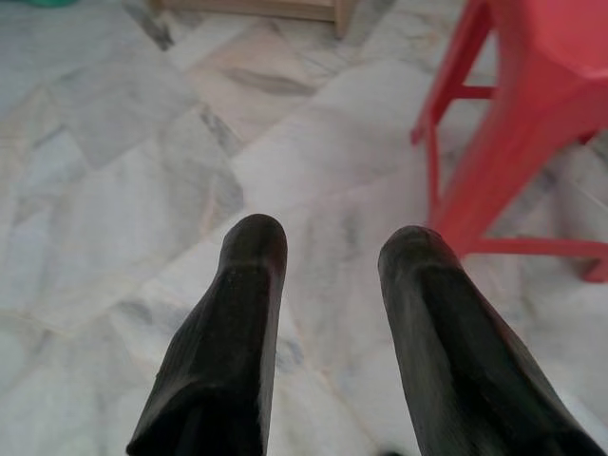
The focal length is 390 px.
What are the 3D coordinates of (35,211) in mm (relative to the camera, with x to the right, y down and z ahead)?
(-633, -38, 915)

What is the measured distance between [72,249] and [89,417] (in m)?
0.359

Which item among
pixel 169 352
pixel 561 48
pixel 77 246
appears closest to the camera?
pixel 169 352

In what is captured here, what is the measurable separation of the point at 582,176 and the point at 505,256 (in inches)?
10.86

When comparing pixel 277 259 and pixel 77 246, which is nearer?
pixel 277 259

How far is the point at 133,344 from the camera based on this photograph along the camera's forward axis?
75.7 centimetres

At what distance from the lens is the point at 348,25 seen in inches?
39.95

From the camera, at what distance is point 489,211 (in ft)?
1.684

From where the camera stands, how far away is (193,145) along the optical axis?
926 millimetres

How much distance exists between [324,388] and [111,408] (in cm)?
39.9

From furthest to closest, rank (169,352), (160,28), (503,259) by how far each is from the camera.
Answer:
(160,28) → (503,259) → (169,352)

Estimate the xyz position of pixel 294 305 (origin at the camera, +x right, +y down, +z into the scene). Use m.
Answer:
(-0.013, 0.149, 0.737)

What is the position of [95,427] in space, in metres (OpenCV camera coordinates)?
(-0.378, 0.367, 0.705)

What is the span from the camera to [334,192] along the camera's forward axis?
82.9cm

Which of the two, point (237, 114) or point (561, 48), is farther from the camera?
point (237, 114)

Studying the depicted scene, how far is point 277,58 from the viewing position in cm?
100.6

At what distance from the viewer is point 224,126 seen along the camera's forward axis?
0.936 m

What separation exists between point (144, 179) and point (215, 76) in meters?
0.334

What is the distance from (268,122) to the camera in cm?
92.5

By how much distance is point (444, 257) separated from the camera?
3.20 inches

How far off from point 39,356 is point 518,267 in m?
0.968

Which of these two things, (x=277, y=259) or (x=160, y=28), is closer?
(x=277, y=259)

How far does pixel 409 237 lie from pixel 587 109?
361 mm
